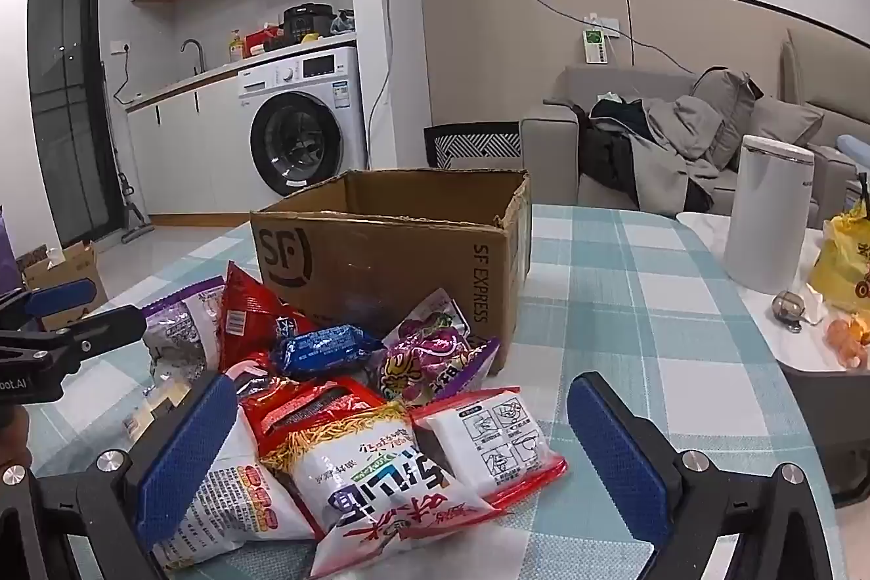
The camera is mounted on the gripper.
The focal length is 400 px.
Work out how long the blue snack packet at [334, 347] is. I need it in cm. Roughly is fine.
7 cm.

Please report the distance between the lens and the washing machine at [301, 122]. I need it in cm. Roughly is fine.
167 cm.

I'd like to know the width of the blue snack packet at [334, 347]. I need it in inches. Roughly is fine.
1 in.

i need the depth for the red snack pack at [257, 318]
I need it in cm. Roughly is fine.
27 cm.

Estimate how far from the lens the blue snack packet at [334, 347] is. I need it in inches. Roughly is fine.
10 in.

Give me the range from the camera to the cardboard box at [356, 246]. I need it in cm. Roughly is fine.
25 cm.

